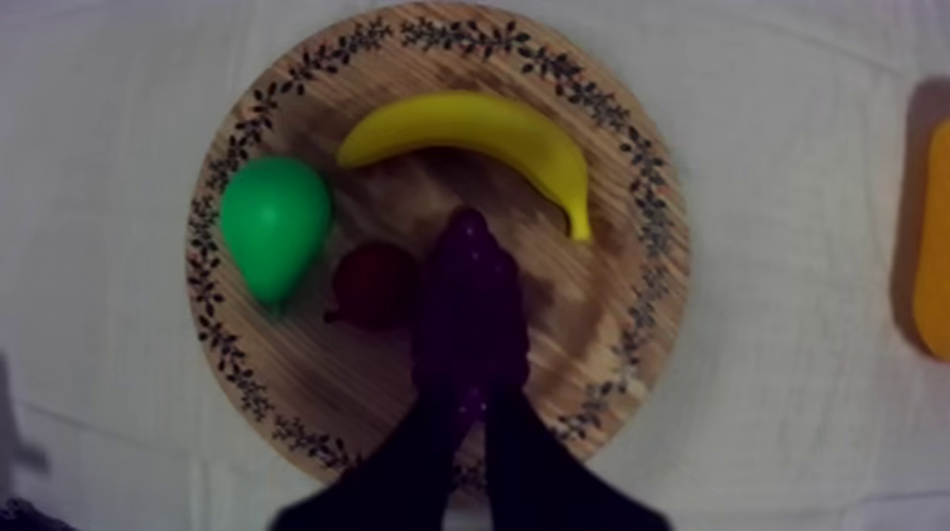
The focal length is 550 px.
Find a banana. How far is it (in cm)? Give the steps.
Pixel: (479, 122)
Edge pixels: (369, 115), (586, 183)
Span in the image = √((586 - 369)² + (183 - 115)²) = 227 px
Physical span ≈ 12.1 cm
Depth = focal length × physical span / span in the image = 550 × 12.1 / 227 = 29.3 cm
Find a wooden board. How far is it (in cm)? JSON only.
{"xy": [311, 374], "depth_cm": 31.7}
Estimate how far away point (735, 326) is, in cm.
31.5
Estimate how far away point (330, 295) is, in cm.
31.6
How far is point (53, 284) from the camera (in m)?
0.319
